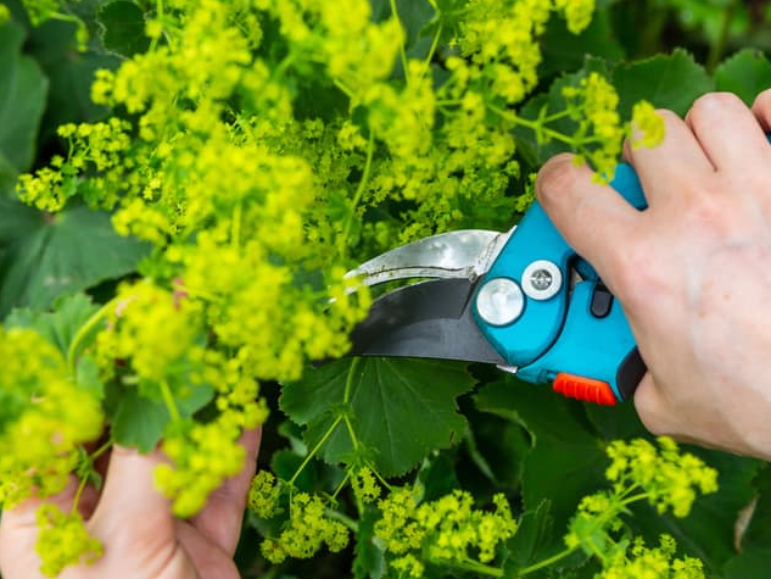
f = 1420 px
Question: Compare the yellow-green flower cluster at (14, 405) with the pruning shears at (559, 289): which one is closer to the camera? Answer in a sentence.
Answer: It's the yellow-green flower cluster.

